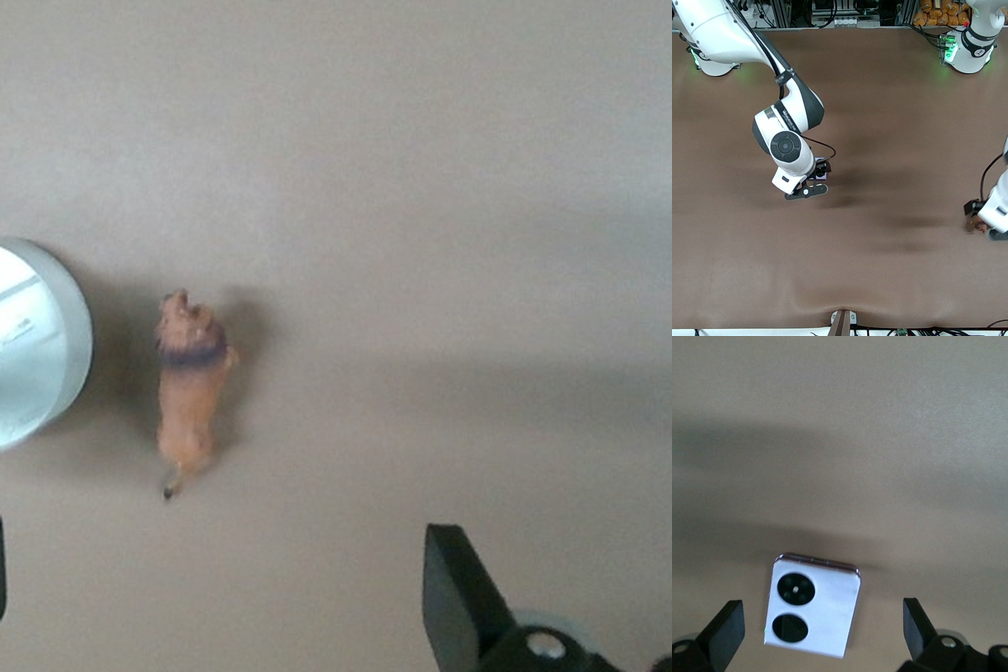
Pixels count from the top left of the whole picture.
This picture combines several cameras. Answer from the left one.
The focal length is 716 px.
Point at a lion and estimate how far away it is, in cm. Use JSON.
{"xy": [190, 390], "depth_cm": 34.5}
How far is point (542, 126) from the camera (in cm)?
35.8
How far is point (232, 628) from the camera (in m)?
0.416
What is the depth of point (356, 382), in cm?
38.8
